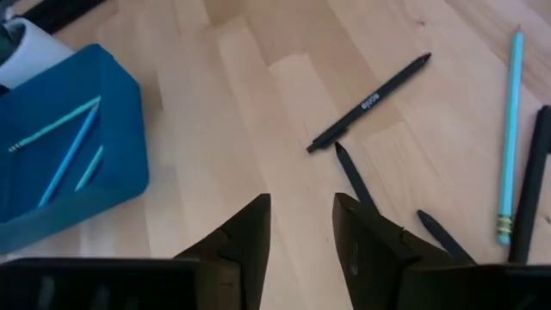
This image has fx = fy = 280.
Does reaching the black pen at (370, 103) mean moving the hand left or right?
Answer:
Right
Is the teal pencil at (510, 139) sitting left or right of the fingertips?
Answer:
Right
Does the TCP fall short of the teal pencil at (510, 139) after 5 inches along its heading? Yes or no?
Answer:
No
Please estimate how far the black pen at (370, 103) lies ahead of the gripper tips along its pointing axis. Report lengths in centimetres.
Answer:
About 16.1 centimetres
